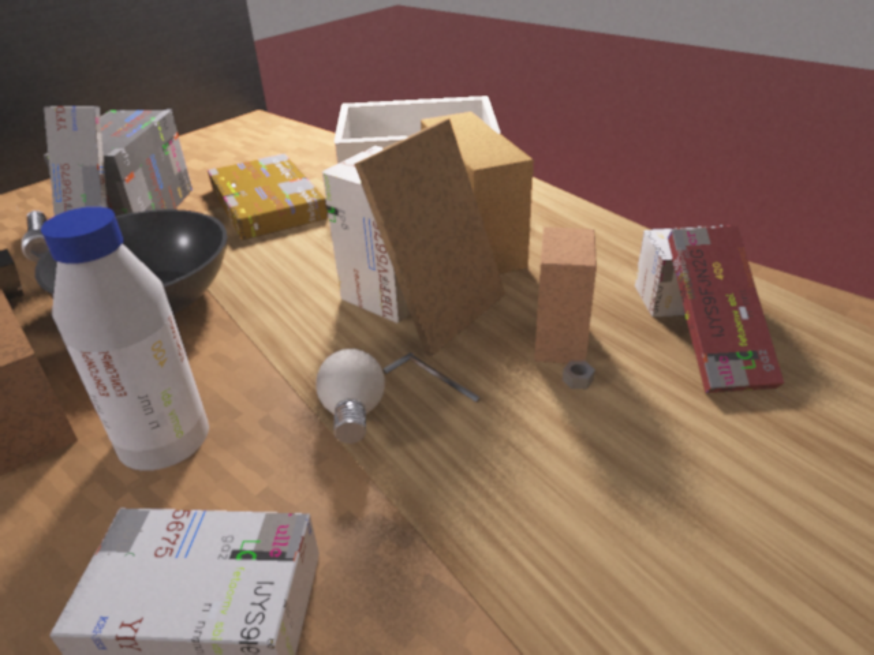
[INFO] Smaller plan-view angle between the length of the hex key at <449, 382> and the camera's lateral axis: 46°
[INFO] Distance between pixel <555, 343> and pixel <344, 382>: 13.1 cm
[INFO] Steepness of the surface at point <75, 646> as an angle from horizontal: 90°
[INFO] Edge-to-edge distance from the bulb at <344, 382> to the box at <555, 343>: 9.6 cm
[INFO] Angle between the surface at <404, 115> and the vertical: 0°
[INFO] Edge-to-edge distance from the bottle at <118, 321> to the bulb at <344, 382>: 6.4 cm
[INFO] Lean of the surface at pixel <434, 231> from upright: 21°
